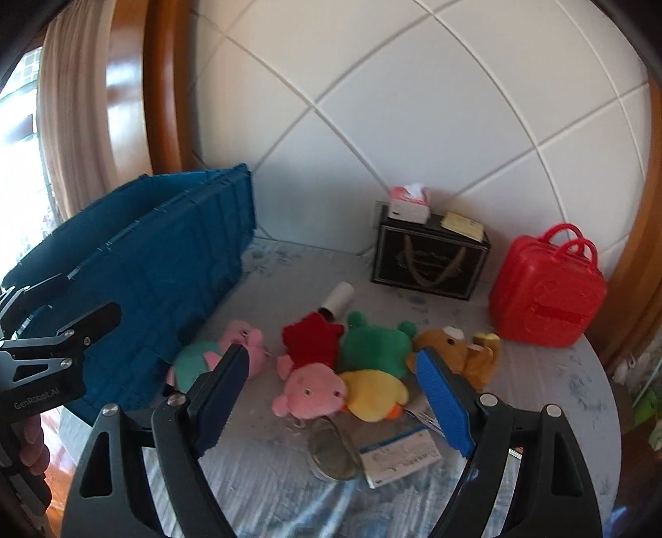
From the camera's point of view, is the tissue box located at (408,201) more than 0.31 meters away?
Yes
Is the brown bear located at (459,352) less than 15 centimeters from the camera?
No
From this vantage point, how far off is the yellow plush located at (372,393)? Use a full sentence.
Measured from the camera, the yellow plush located at (372,393) is 336 millimeters away.
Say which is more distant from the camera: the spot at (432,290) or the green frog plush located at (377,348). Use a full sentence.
In terms of distance to the camera, between the spot at (432,290) and the green frog plush located at (377,348) the larger belongs to the spot at (432,290).
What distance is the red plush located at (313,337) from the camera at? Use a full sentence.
In this image, the depth of the red plush located at (313,337) is roughly 416 millimeters.
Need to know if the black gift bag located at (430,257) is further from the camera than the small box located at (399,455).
Yes
